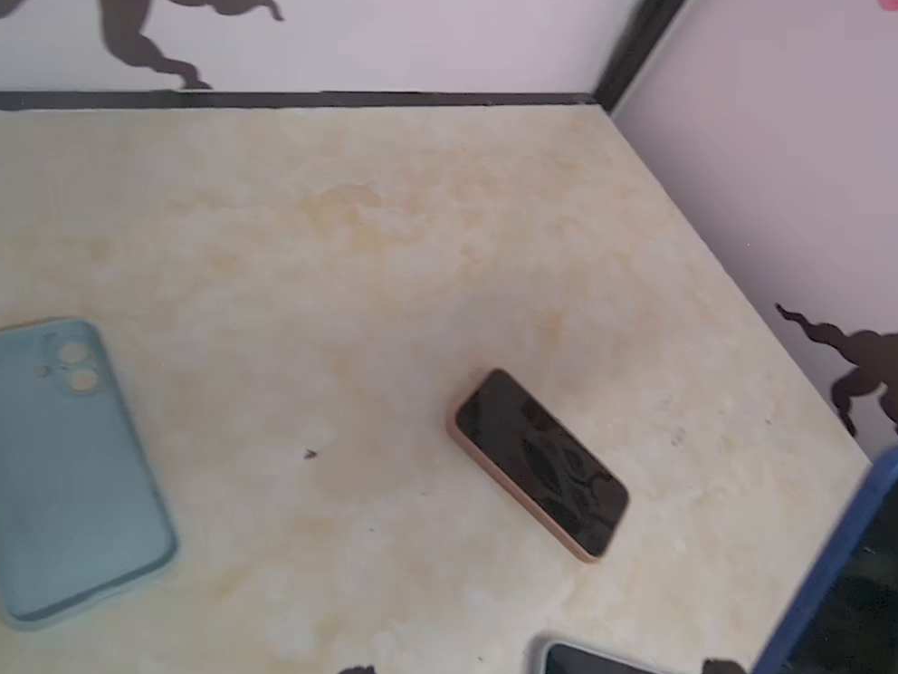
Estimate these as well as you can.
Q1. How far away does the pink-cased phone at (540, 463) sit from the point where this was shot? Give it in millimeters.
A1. Estimated at 459 mm.

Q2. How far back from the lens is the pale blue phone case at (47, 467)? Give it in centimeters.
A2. About 31.3 cm from the camera.

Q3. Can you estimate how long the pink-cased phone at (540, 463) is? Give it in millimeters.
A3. Best guess, 147 mm.

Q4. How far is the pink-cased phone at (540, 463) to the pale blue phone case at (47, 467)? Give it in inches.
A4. Straight line: 11.6 in.

